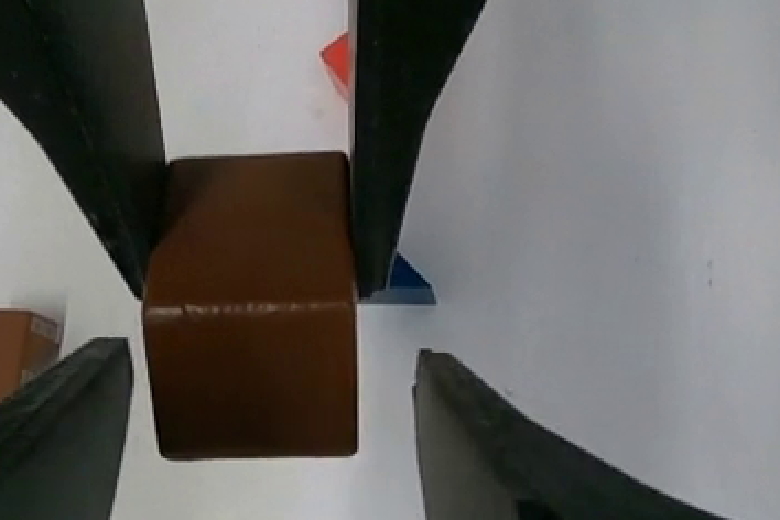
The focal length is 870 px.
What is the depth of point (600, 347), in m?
0.338
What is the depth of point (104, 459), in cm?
13.7
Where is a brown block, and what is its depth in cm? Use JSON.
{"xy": [250, 285], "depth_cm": 12.4}
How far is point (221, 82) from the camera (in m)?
0.415
